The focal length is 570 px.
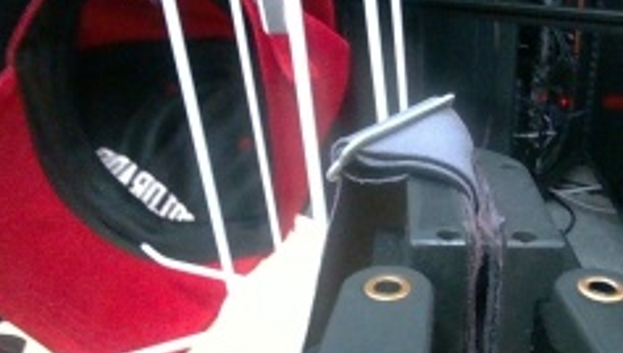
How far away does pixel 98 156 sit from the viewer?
1.214ft

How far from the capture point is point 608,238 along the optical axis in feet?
5.56

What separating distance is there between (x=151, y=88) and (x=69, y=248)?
0.356 ft

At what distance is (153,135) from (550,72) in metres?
1.78

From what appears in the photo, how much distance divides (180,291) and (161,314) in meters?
0.02

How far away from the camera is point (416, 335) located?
6.2 centimetres

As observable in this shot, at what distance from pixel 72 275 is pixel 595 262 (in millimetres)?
1578

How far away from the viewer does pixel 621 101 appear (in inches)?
62.38

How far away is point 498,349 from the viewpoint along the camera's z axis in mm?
79

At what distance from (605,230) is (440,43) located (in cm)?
81.2

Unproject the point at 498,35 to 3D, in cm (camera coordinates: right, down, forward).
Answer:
(51.8, -39.2, 152.6)

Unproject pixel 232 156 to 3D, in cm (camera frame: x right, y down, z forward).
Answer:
(-5.0, -1.3, 38.7)

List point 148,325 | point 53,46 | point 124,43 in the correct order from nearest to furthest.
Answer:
point 53,46 → point 124,43 → point 148,325

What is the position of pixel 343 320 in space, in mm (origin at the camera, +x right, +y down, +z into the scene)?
(4, 16, 66)

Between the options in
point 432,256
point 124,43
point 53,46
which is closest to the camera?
point 432,256

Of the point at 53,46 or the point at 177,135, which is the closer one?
the point at 53,46

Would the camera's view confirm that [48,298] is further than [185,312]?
No

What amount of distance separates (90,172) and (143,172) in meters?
0.03

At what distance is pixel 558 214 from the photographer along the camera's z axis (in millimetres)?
1859

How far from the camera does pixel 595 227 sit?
175.6 cm

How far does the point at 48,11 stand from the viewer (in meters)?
0.32

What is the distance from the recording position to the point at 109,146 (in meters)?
0.38

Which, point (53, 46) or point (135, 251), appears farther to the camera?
point (135, 251)
